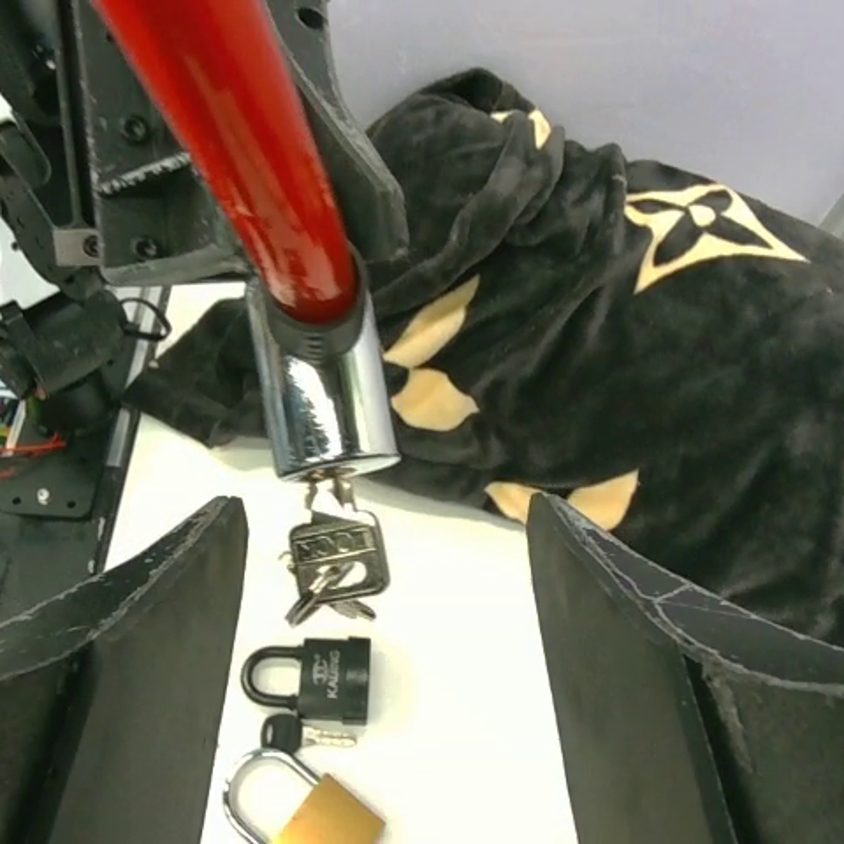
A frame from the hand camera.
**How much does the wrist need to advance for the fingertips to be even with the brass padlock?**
3.3 cm

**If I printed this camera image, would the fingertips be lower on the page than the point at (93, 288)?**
yes

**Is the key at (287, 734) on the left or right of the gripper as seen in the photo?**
left

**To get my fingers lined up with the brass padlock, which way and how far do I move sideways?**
left by 3.3 cm

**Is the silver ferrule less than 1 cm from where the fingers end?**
no

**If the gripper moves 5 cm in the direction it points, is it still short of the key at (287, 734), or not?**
yes

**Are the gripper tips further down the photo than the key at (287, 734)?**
no

